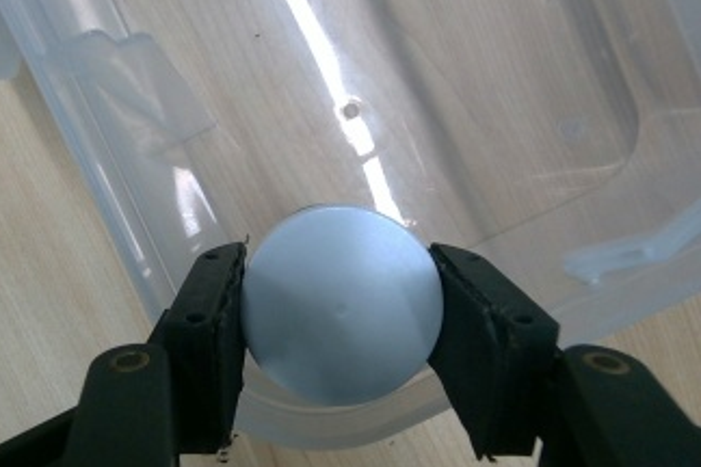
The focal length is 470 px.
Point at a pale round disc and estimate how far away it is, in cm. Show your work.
Position in the image: (340, 305)
Endpoints: (243, 305), (442, 305)
Size in pixels = 442 - 243 = 199 px
Real size ≈ 3.7 cm
Distance = focal length * real size / size in pixels = 470 * 3.7 / 199 = 8.7 cm
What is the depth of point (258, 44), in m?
0.19
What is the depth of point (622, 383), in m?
0.06
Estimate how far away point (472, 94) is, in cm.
19.2
